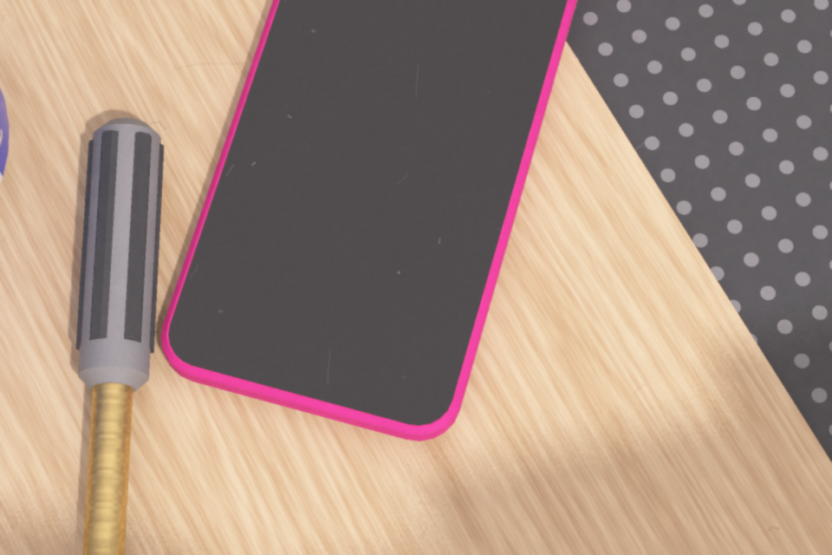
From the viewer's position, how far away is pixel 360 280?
1.754 feet

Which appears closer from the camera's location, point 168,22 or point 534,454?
point 534,454

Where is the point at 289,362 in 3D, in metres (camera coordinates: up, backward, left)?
(-0.021, -0.527, 0.031)

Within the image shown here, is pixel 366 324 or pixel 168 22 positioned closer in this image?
pixel 366 324

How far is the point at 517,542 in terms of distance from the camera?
1.708 ft

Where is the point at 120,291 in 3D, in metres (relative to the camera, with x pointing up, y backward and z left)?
(-0.003, -0.524, 0.071)

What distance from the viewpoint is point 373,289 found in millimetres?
534

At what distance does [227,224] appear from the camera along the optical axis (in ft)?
1.771

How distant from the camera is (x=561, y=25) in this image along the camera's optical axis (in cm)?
55.9

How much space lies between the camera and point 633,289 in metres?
0.543

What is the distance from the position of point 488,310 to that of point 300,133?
2.58 inches

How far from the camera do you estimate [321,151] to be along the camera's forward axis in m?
0.547

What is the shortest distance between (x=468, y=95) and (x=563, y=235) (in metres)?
0.043

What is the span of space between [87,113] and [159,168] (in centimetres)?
3.0

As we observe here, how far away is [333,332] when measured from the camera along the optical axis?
530 mm

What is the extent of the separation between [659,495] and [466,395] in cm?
5.3
